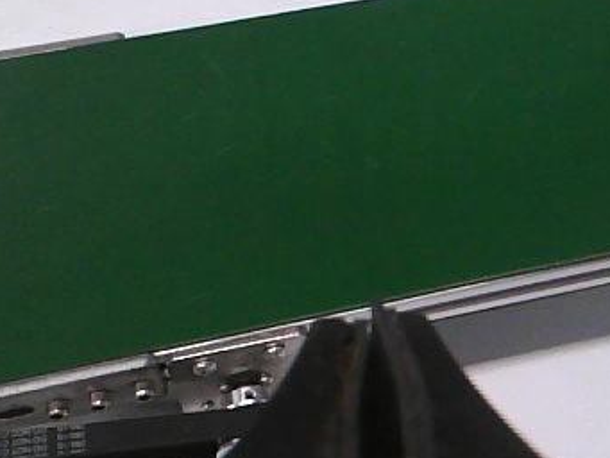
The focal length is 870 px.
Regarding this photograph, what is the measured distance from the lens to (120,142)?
0.355 metres

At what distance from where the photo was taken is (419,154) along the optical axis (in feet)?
1.120

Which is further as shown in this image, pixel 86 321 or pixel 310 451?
pixel 86 321

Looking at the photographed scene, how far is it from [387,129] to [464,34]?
0.062 m

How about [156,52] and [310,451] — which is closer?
[310,451]

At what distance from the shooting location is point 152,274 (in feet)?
1.056

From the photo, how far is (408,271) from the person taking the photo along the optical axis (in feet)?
1.032

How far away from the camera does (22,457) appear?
0.294 meters

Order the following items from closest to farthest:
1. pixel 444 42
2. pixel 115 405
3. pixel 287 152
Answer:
pixel 115 405, pixel 287 152, pixel 444 42

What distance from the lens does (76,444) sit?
299 millimetres

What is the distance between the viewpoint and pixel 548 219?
0.321 meters

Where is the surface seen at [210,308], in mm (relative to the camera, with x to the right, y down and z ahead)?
(-33, 28, 313)

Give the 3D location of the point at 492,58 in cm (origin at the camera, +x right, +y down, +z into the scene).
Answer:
(8.0, -7.2, 36.5)

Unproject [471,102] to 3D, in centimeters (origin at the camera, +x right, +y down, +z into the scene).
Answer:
(6.8, -5.2, 35.3)

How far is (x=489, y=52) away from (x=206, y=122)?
0.403ft

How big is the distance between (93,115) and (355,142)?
4.23 inches

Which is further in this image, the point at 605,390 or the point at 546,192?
the point at 605,390

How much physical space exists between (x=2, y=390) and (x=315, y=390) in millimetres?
231

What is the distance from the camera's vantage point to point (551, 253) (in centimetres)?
31.4

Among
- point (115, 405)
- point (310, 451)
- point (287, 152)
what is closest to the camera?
point (310, 451)

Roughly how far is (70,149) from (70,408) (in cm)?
10.4

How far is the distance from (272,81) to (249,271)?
9.0 cm

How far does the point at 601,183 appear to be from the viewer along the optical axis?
0.327 meters
